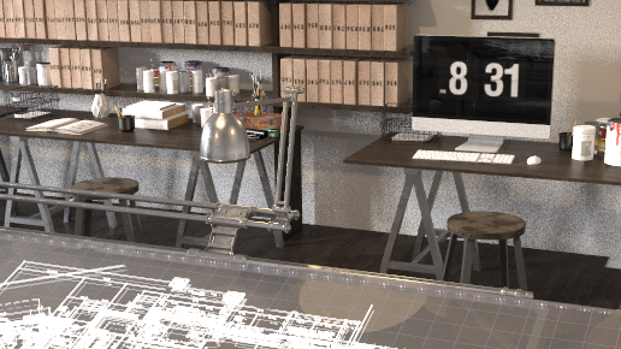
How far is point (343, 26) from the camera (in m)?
5.332
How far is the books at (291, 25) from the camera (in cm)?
548.4
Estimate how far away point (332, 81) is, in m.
5.441
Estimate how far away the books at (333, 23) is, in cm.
539.0
